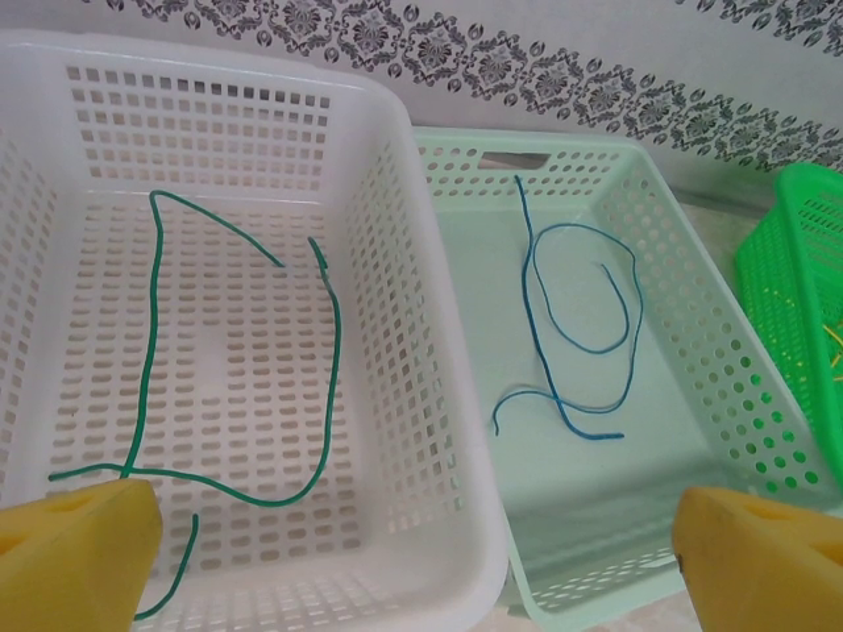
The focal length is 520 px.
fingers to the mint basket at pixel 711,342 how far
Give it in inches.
~15.7 in.

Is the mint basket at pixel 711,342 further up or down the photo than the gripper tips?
Up.

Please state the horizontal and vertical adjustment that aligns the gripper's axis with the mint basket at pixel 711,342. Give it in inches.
9.3 in to the right, then 5.0 in down.

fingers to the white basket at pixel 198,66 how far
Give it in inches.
~13.4 in.

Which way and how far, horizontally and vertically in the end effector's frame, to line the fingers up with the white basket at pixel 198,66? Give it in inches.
5.6 in to the left, then 2.9 in up.

